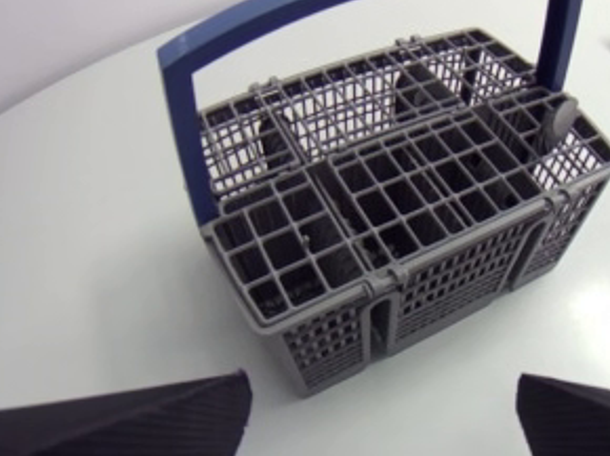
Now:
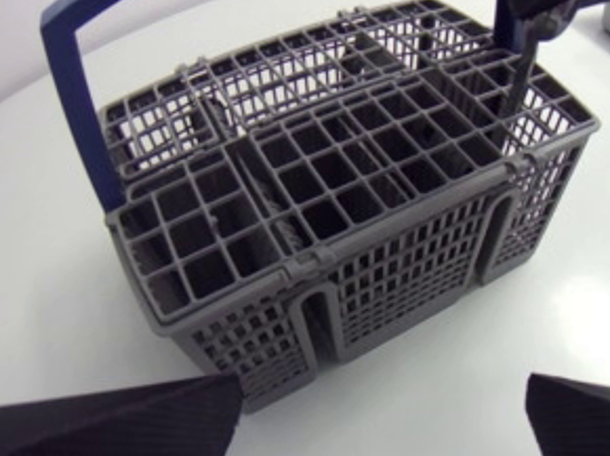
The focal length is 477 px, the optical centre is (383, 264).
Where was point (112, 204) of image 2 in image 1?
[206, 217]
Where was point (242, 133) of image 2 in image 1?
[320, 157]
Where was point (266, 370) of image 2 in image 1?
[329, 361]
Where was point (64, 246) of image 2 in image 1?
[125, 235]
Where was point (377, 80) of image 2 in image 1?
[436, 114]
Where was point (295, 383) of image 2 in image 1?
[349, 371]
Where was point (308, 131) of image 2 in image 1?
[378, 159]
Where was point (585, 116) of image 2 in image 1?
out of view
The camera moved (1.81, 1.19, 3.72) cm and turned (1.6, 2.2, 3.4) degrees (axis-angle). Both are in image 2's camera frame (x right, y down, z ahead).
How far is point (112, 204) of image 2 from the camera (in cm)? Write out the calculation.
In image 1: (206, 217)
Lens distortion: too large to triangulate
Depth by eye ≈ 16.9 cm
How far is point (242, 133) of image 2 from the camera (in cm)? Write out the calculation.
In image 1: (320, 157)
Lens distortion: too large to triangulate
Depth by eye ≈ 19.7 cm
